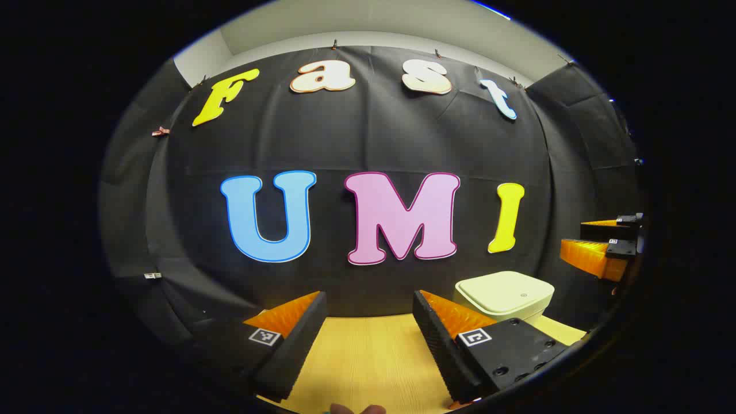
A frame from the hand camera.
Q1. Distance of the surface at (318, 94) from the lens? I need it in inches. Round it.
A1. 19 inches.

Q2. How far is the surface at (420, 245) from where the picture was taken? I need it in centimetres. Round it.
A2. 54 centimetres.

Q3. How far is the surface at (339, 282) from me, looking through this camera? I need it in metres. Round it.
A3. 0.55 metres.

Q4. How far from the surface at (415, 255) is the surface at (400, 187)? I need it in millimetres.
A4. 238 millimetres.

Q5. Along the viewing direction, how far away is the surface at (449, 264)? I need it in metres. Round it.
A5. 0.56 metres.

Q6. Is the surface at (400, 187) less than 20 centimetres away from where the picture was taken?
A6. No.

